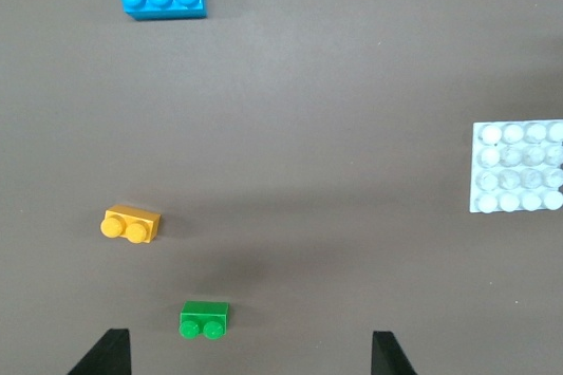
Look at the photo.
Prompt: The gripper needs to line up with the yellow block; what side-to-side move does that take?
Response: left: 188 mm

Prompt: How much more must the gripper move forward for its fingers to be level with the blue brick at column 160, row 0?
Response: 332 mm

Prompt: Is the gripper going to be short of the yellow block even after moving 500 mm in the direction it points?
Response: no

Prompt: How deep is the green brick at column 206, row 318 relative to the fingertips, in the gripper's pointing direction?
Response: 380 mm

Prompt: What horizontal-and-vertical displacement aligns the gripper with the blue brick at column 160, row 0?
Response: left: 129 mm, then up: 249 mm

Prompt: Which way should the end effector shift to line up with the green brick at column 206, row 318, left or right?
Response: left

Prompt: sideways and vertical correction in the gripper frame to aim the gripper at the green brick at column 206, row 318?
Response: left: 89 mm, then down: 153 mm

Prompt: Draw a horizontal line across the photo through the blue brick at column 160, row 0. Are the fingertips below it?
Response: yes

